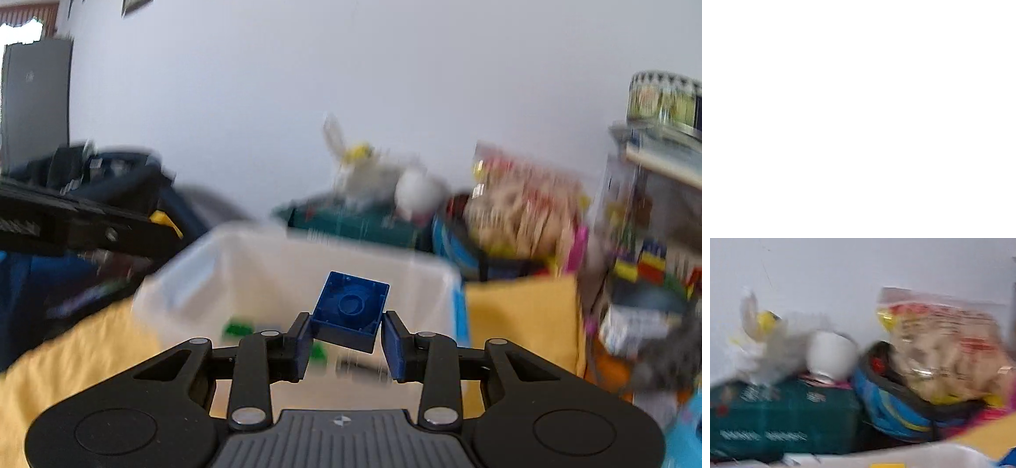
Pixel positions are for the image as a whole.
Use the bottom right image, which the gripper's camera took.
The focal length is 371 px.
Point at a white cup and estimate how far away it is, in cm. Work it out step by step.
Pixel: (831, 353)
Edges: (825, 383), (837, 333)
Size in the image = √((837 - 825)² + (383 - 333)²) = 51 px
Physical size ≈ 8.7 cm
Distance from the camera = focal length × physical size / size in the image = 371 × 8.7 / 51 = 63.3 cm
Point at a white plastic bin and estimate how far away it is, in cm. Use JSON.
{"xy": [953, 465], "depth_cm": 37.2}
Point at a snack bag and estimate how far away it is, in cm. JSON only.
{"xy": [948, 353], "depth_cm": 58.2}
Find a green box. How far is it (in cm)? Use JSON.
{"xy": [779, 418], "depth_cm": 53.5}
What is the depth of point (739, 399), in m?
0.539
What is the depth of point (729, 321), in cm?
63.8
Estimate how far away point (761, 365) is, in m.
0.551
